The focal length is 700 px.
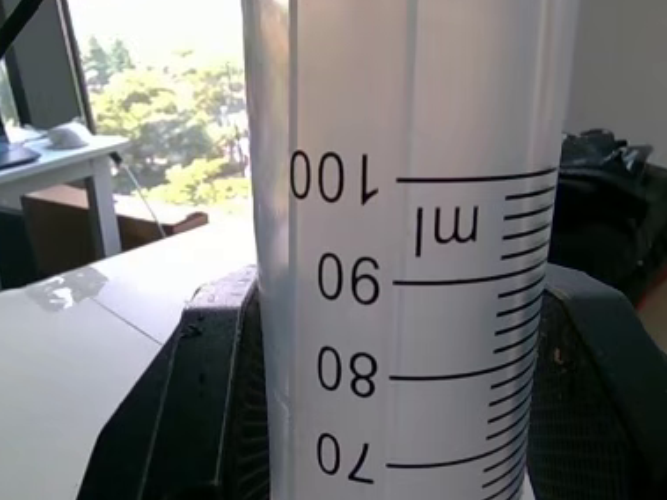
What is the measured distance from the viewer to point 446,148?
6.6 cm

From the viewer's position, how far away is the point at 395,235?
6.8cm

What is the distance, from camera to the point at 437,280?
0.07 meters

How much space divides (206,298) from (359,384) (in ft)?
0.07

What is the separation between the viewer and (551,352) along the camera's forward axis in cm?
8.1

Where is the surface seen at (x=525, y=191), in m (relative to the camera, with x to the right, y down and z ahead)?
(0.019, -0.006, 0.070)

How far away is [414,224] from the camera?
67 millimetres

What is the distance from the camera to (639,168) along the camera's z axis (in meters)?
0.45

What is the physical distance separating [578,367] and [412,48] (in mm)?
37

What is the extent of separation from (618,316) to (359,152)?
3.4 cm

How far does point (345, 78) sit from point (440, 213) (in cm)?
1.6

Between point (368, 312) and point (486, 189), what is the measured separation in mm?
17

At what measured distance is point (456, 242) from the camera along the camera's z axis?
6.8cm

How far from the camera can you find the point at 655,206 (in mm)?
421

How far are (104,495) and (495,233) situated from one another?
0.144ft

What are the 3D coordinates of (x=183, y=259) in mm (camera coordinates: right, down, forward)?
(-131, 9, 608)

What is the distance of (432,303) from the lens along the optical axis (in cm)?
7.0

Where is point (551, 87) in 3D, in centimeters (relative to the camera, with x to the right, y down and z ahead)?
(2.1, -1.6, 6.9)
